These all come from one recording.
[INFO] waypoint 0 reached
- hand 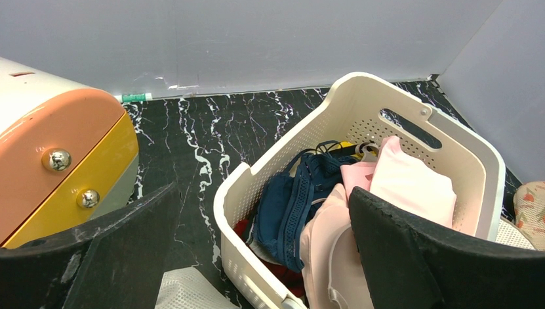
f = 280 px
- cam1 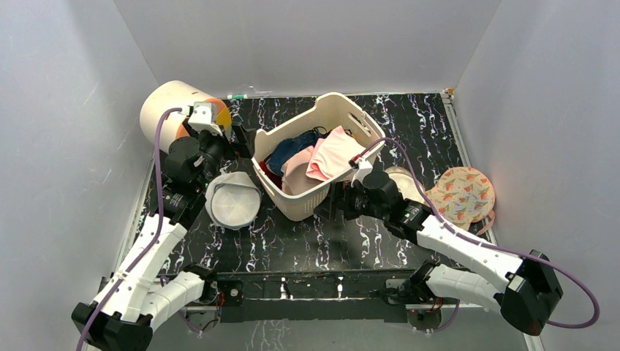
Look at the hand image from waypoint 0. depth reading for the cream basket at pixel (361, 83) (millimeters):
473
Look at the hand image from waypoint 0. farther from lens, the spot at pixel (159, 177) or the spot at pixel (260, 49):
spot at pixel (260, 49)
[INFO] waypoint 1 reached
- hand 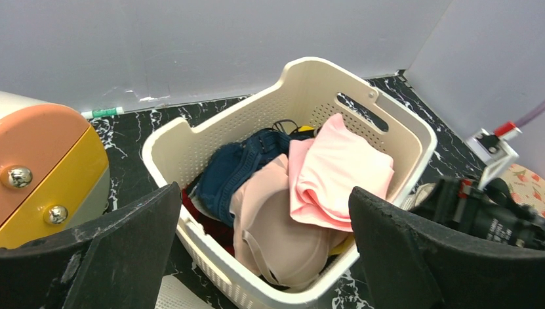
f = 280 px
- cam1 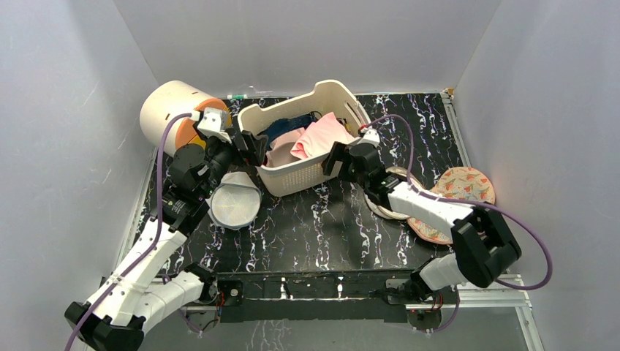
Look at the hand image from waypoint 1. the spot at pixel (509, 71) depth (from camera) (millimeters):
666
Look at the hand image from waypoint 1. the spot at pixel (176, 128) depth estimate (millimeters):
360
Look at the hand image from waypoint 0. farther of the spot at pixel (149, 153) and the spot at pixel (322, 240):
spot at pixel (149, 153)
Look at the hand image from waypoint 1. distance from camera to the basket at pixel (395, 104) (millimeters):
448
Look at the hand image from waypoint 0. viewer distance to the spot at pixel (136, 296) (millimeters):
100
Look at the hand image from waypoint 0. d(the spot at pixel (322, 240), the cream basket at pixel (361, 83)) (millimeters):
266
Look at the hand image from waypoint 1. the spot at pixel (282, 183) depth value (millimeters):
394
